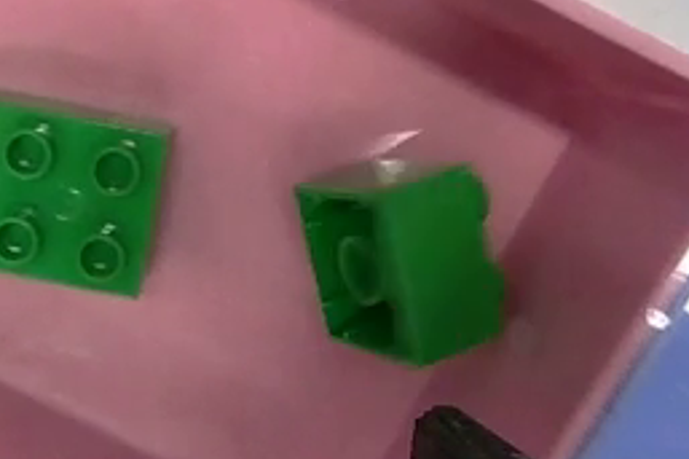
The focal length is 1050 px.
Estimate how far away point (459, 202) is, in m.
0.18
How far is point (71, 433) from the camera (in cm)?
22.6
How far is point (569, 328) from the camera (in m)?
0.16
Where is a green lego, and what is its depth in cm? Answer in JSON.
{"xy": [38, 189], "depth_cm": 19.2}
